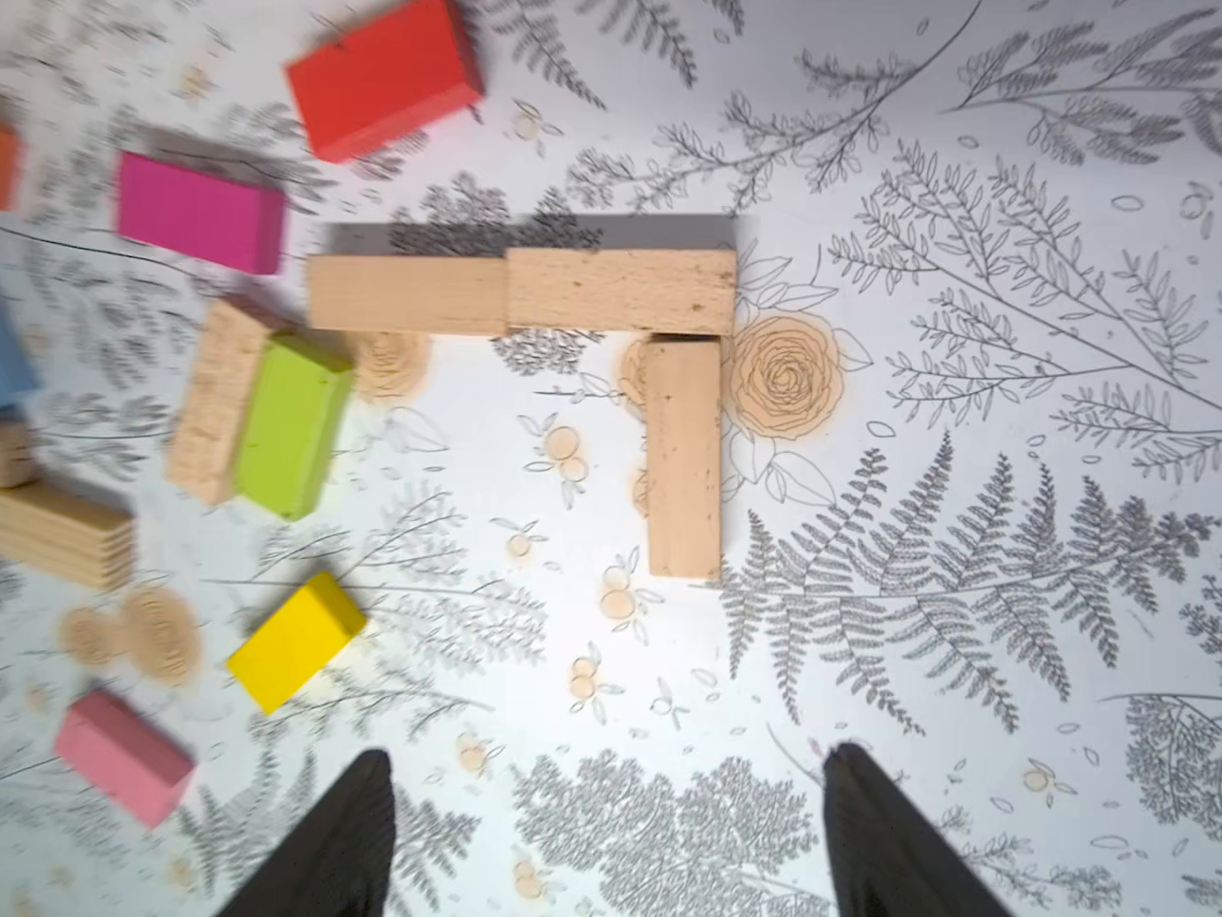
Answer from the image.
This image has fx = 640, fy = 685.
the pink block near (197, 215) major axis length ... 0.061 meters
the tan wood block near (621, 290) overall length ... 0.074 meters
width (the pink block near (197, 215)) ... 0.027 meters
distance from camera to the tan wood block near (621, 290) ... 0.205 meters
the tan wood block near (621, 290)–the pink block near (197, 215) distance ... 0.156 meters
